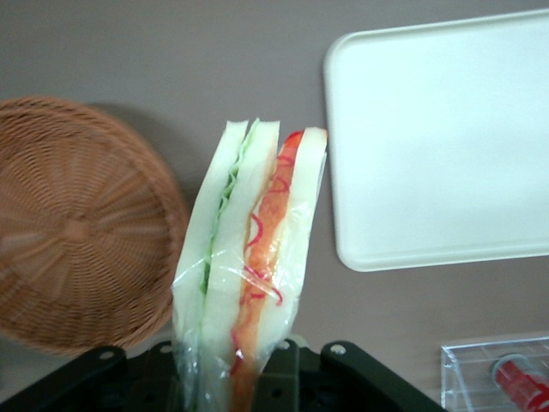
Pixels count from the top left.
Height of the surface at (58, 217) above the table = 17 mm.
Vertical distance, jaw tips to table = 244 mm.
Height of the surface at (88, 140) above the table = 16 mm.
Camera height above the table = 388 mm.
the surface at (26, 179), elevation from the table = 17 mm.
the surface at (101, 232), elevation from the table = 15 mm.
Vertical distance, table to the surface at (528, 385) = 43 mm.
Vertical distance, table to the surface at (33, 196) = 17 mm.
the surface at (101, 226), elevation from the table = 16 mm.
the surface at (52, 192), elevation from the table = 19 mm.
